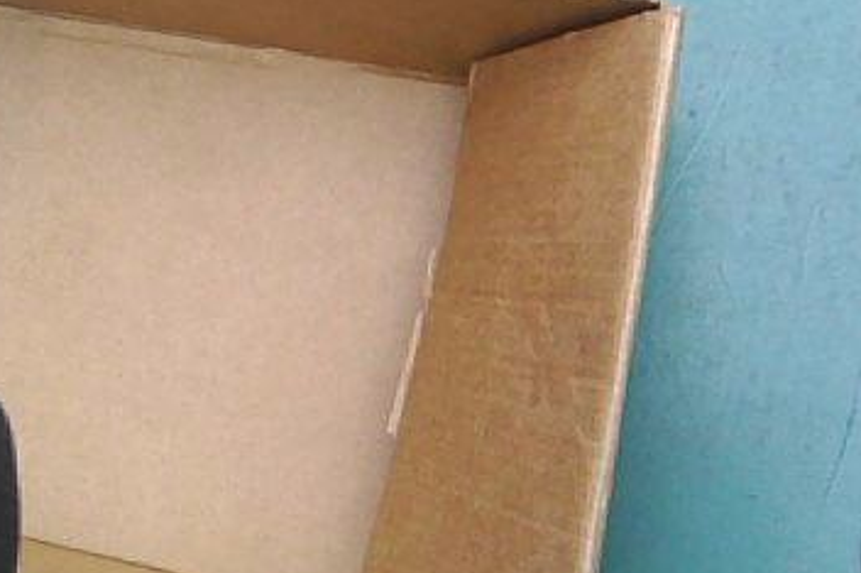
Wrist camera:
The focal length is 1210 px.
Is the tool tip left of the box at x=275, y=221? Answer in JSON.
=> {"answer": false}
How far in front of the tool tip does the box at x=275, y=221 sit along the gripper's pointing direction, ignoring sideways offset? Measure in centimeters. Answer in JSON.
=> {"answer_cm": 26.2}
